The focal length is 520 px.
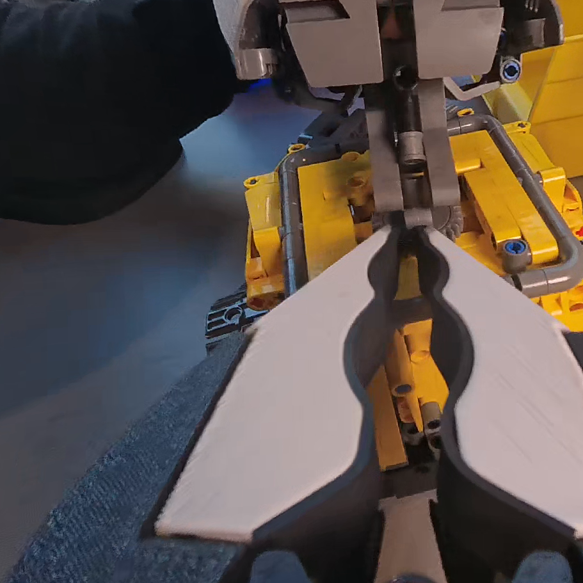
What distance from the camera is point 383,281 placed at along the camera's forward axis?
0.12 m

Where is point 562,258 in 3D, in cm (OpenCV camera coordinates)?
(8.1, -1.0, 13.8)

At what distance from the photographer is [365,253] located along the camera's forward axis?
11.9 cm

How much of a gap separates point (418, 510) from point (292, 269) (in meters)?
0.12

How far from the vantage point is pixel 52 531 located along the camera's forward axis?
0.07 metres

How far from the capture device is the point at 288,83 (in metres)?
0.16

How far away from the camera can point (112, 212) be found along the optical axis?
42.8 centimetres

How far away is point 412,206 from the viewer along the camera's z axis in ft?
0.48

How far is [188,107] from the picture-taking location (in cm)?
36.6

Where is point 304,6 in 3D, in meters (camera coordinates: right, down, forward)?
(0.004, -0.068, 0.124)

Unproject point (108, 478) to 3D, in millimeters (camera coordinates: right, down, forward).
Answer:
(-23, 25, 78)

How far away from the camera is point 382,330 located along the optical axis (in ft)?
0.34

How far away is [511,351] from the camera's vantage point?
0.08 metres
